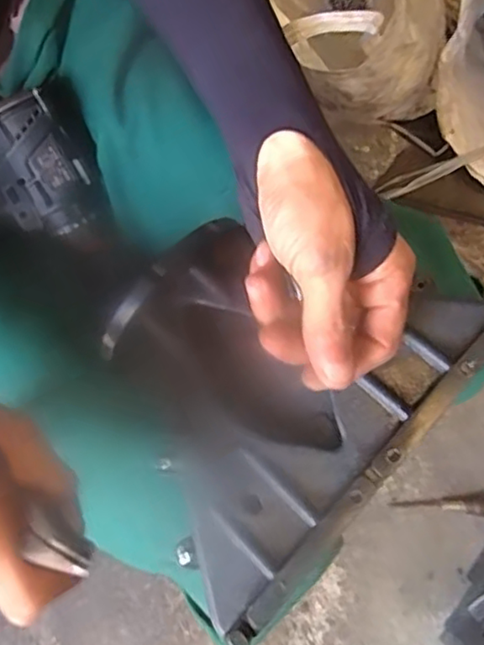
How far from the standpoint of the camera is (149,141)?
16.27 inches

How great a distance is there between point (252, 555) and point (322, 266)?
0.486 ft

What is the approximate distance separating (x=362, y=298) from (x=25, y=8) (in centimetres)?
31.8

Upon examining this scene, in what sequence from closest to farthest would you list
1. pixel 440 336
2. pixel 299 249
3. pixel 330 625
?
pixel 299 249 < pixel 440 336 < pixel 330 625

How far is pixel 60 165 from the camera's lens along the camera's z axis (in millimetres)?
423

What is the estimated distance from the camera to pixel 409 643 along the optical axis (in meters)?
0.812

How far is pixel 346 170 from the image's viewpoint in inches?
11.65

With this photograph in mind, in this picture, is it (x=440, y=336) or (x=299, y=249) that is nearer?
(x=299, y=249)

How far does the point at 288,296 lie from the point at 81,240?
0.183m

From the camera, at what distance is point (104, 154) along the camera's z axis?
16.99 inches

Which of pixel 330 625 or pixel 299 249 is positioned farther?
pixel 330 625

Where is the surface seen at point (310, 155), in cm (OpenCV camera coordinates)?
(3.1, -7.9, 28.9)

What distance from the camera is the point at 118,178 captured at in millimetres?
433

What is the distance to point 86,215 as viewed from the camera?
43.6 cm

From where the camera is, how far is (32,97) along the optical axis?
0.411 metres

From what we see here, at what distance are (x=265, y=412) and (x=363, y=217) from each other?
0.396 ft

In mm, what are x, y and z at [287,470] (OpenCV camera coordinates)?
(22, 73, 338)

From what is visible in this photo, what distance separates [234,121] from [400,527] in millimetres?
622

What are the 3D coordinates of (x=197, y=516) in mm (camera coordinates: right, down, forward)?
(-25, 98, 343)

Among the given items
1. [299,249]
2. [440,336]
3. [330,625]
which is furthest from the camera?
[330,625]

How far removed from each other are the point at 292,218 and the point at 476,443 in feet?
2.111

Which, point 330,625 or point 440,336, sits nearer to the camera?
point 440,336

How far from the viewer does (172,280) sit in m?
0.357
